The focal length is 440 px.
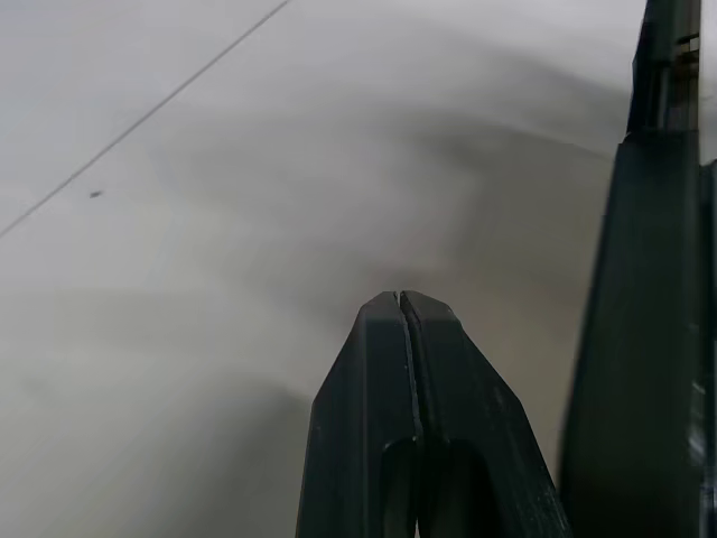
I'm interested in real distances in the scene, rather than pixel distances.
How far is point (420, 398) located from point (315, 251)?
96 mm

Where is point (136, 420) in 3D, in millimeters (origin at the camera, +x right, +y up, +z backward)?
(-59, -40, -116)

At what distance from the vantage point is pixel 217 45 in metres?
0.213

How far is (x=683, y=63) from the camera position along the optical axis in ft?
0.393

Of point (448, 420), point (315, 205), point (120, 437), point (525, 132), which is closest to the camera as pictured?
point (448, 420)

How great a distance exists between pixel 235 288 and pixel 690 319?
0.116m

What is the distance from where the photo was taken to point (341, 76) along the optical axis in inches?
8.20

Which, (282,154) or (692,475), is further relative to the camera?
(282,154)

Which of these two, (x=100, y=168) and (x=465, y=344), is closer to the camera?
(x=465, y=344)

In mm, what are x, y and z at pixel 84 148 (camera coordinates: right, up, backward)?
(-105, 47, -168)

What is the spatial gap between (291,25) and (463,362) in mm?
223

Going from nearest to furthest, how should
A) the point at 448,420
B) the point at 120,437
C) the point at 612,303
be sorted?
the point at 448,420
the point at 612,303
the point at 120,437

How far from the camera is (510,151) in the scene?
7.47 inches

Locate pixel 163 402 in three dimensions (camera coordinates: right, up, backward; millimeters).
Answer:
(-53, -36, -119)

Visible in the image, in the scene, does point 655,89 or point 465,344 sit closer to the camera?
point 465,344

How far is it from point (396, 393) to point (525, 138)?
0.557ft

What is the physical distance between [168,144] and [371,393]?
0.152 meters

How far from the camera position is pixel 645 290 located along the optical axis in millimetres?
84

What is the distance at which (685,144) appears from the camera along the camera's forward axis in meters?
0.109

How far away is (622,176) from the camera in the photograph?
4.23 inches

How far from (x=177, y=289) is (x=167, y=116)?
86mm

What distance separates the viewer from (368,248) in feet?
0.505

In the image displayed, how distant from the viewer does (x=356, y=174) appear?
173 mm
